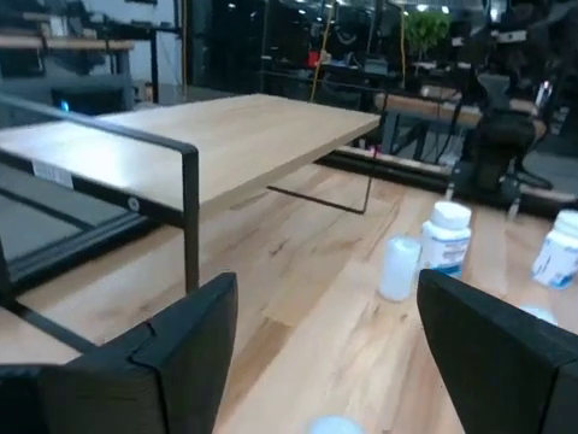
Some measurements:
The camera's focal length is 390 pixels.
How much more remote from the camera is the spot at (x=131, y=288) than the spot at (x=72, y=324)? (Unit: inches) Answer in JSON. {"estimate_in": 2.0}
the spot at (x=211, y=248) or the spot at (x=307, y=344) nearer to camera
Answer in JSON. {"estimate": "spot at (x=307, y=344)"}
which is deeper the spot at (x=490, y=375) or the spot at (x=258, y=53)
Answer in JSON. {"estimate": "spot at (x=258, y=53)"}
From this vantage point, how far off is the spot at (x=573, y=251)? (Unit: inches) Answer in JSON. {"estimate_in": 16.8}
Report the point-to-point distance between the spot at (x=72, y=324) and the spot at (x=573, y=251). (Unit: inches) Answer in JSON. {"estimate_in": 20.1}
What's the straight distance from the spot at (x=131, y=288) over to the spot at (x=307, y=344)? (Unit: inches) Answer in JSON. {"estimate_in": 6.9}
